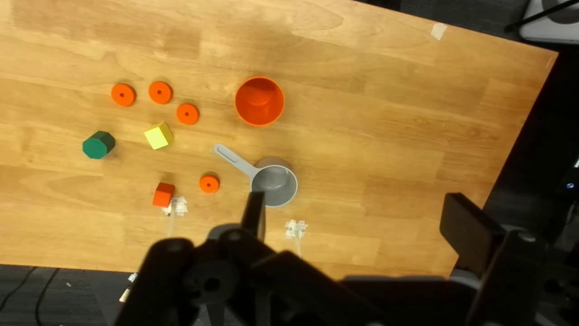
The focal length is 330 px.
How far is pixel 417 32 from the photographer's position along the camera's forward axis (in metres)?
0.580

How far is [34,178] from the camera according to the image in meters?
0.594

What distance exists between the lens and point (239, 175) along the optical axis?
2.114ft

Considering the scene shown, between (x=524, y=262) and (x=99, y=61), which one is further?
(x=99, y=61)

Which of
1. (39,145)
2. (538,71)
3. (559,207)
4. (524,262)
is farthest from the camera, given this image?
(559,207)

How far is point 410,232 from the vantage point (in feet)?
2.485

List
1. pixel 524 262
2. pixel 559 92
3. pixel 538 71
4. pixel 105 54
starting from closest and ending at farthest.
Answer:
pixel 524 262 → pixel 105 54 → pixel 538 71 → pixel 559 92

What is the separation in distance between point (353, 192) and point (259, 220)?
58.2cm

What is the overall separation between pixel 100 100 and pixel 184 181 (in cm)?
19.7

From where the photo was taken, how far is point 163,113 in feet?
1.895

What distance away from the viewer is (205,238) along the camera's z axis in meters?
0.692

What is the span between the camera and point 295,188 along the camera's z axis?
60.6 cm

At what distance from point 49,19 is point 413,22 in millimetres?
581

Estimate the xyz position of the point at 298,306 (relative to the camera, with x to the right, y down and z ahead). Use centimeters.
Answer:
(0.2, 3.4, 7.9)

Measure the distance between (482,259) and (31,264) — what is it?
32.04 inches

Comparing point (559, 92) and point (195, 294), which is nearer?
point (195, 294)

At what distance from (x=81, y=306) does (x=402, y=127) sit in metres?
1.741

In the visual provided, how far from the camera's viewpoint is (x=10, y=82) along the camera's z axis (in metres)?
0.527

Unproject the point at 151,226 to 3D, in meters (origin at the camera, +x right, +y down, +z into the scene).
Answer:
(-0.279, 0.123, 0.665)

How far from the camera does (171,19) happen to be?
1.710 ft

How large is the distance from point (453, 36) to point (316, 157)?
0.325 meters

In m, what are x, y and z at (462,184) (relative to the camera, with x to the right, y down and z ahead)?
(0.374, 0.042, 0.722)

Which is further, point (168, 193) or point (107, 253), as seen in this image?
point (107, 253)
